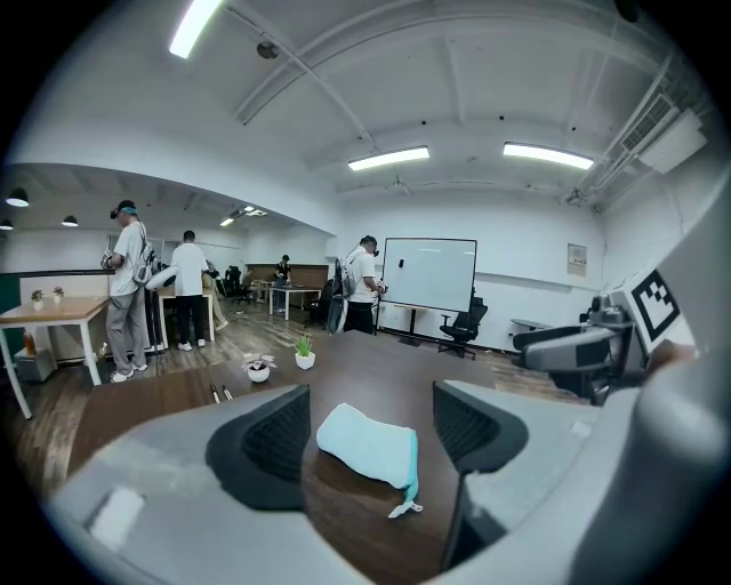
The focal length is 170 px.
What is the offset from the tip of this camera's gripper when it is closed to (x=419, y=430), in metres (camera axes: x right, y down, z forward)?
(0.102, 0.245, 0.218)

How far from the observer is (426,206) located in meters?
3.08

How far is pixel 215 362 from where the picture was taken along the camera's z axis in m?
1.50

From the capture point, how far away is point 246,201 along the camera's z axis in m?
2.06

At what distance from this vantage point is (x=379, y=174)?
9.652ft

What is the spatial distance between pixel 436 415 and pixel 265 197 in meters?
3.27

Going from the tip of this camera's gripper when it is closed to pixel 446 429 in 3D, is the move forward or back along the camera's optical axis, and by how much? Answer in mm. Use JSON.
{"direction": "back", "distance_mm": 39}

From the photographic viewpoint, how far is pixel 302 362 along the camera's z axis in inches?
21.32

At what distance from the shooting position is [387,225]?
136.11 inches

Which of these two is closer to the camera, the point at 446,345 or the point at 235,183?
the point at 235,183

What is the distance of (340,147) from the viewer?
94.63 inches

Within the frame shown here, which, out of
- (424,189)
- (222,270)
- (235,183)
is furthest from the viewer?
(222,270)

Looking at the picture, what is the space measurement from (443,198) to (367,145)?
1701 millimetres

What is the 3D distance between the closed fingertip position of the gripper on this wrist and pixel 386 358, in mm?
640

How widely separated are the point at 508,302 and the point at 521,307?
0.26 meters

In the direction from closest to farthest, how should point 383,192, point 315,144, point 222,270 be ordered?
point 315,144
point 383,192
point 222,270

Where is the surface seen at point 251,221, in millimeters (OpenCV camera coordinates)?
(-3904, -2543, 4716)

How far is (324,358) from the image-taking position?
0.65m

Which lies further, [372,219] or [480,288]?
[372,219]

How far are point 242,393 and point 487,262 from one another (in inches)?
135.61

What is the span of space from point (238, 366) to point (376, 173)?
367.3 cm

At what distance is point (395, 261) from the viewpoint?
2.28m

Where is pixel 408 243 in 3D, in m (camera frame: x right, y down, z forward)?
(0.493, -0.724, 2.197)

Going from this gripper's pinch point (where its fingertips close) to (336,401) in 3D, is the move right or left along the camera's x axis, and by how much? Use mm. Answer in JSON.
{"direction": "left", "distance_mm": 99}

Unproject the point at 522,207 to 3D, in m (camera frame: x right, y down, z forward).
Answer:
(2.723, -1.645, 2.291)

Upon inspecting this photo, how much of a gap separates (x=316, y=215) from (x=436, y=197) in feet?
8.03

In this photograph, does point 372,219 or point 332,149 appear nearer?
point 332,149
